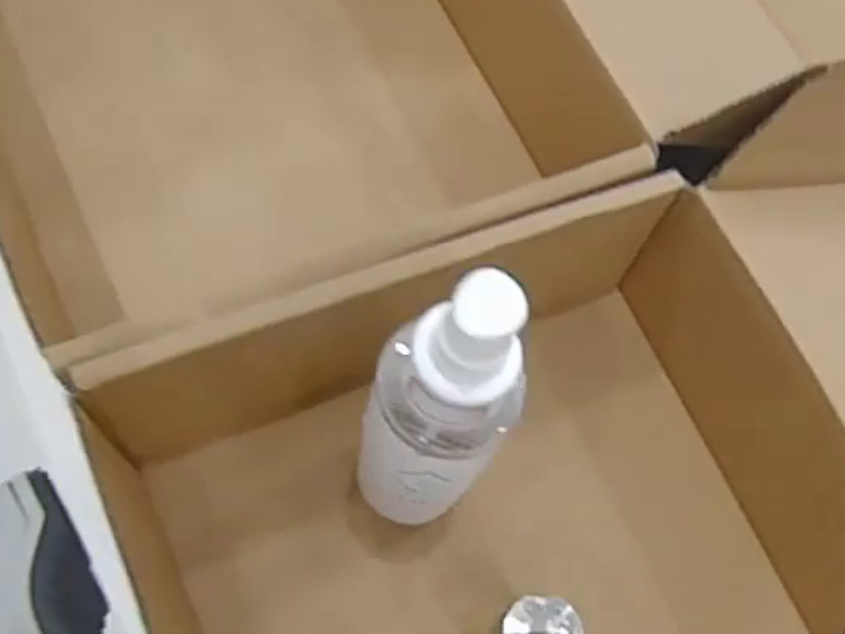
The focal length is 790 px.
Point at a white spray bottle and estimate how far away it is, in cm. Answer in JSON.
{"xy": [438, 406], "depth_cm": 19.0}
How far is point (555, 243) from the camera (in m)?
0.27
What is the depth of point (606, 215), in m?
0.27
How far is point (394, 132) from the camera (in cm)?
33.8
